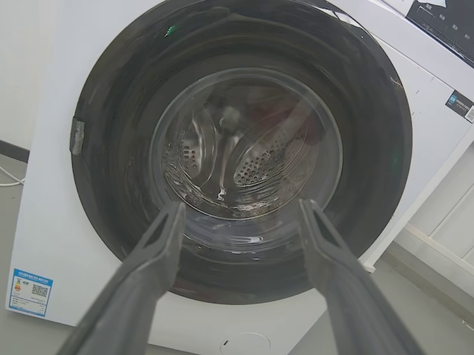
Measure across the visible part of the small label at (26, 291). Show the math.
Physical size: about 6.8 cm
Edge pixels: (11, 288), (48, 297)
Apparent size = sqrt((48 - 11)^2 + (297 - 288)^2) = 38 px
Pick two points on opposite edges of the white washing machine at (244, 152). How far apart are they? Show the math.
Physical size: about 63.7 cm
Edge pixels: (38, 110), (430, 191)
Apparent size = sqrt((430 - 38)^2 + (191 - 110)^2) = 400 px
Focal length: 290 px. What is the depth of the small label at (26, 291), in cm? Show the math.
Distance from the camera = focal length * physical size / apparent size = 290 * 6.8 / 38 = 51.9 cm
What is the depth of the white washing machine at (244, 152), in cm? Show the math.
Distance from the camera = focal length * physical size / apparent size = 290 * 63.7 / 400 = 46.2 cm
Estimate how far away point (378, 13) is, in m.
0.375
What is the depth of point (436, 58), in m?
0.406
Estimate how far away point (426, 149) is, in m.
0.466
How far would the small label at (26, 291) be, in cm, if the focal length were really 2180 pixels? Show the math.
Distance from the camera = focal length * physical size / apparent size = 2180 * 6.8 / 38 = 390.1 cm
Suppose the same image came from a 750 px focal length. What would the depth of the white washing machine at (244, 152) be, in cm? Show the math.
Distance from the camera = focal length * physical size / apparent size = 750 * 63.7 / 400 = 119.4 cm
